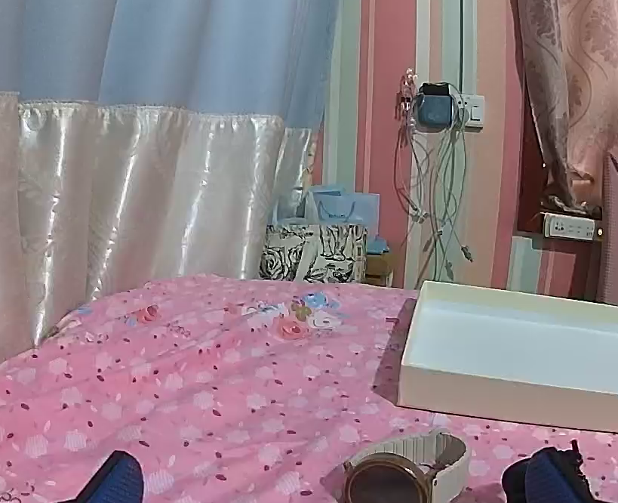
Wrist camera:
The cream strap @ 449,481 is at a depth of 0.200 m.
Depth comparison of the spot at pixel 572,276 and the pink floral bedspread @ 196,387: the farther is the spot at pixel 572,276.
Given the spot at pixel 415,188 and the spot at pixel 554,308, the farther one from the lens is the spot at pixel 415,188.
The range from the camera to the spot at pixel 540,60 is 0.957 m.
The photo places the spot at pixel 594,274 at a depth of 1.012 m.
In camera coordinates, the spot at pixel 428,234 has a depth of 1.152 m.
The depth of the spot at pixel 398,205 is 1.164 m.
